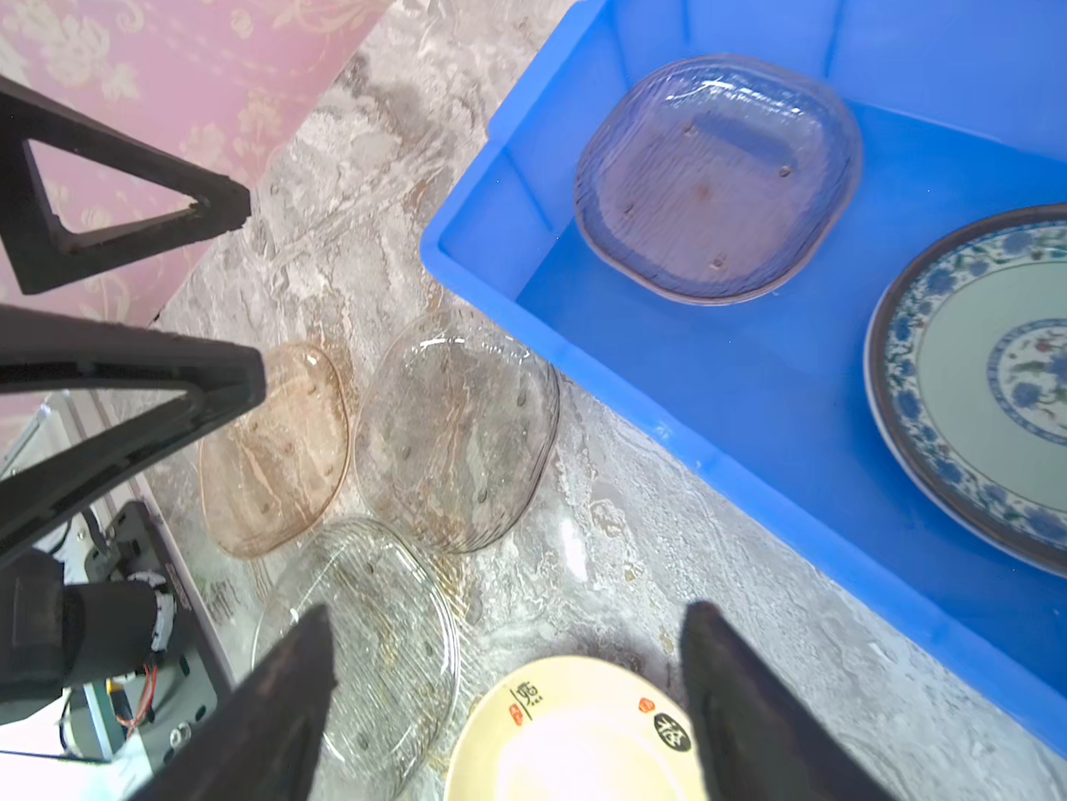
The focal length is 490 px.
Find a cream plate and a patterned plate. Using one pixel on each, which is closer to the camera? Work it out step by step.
Cream plate: pixel (572, 732), depth: about 26.1 cm
Patterned plate: pixel (1037, 334), depth: about 22.2 cm
Depths: 22.2 < 26.1
Closer to the camera: patterned plate
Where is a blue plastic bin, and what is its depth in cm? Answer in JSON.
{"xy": [1007, 46], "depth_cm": 22.3}
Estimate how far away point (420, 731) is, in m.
0.290
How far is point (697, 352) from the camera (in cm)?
28.7
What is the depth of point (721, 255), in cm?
29.0
